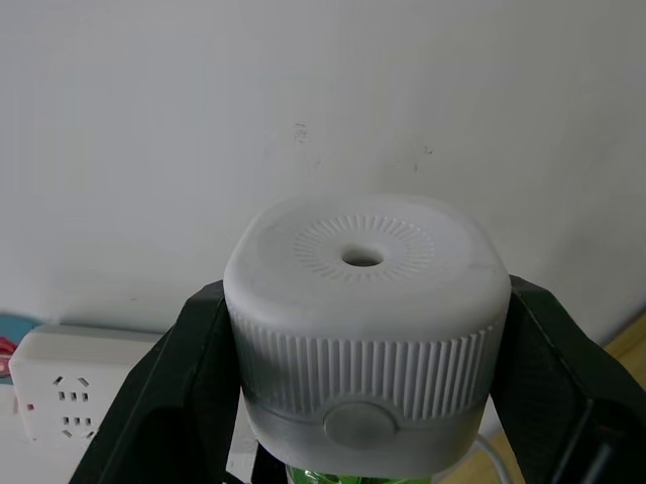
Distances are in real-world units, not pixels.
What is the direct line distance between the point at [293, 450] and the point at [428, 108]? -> 152 millimeters
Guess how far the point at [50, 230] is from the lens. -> 209 millimeters
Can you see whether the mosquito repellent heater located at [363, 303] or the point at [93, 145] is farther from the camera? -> The point at [93, 145]
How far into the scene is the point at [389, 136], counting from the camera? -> 186 millimeters
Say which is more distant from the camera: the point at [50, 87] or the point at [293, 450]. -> The point at [50, 87]
